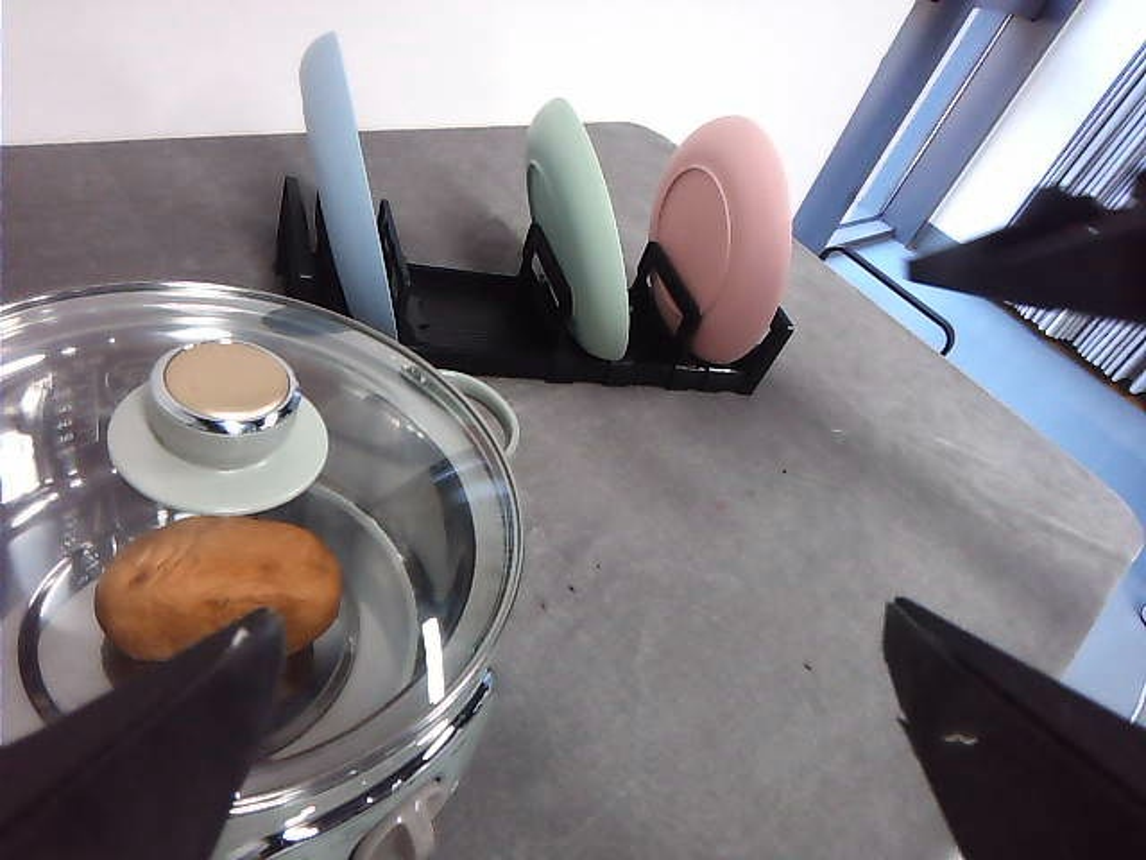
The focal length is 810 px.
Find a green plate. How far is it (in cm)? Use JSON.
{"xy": [570, 206], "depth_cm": 55.3}
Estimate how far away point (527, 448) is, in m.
0.592
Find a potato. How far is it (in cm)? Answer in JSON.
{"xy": [188, 577], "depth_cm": 33.1}
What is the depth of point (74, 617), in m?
0.360
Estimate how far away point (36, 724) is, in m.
0.327
